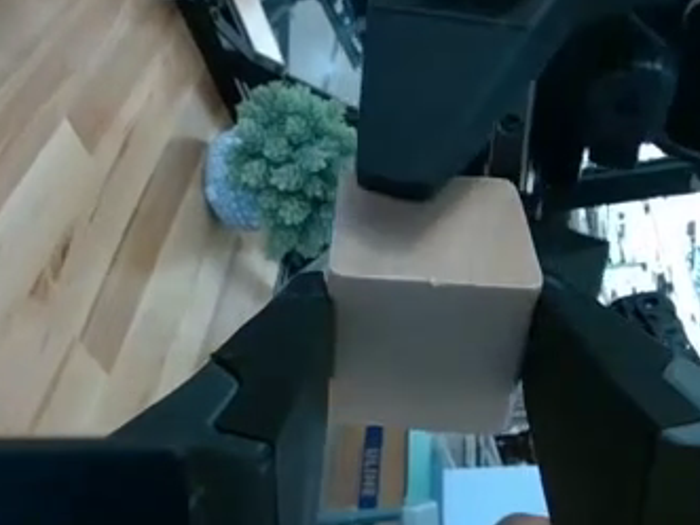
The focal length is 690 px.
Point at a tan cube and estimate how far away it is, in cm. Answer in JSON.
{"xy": [434, 310], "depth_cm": 9.8}
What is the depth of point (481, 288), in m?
0.095
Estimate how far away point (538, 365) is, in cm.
9.1
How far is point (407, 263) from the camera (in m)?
0.098
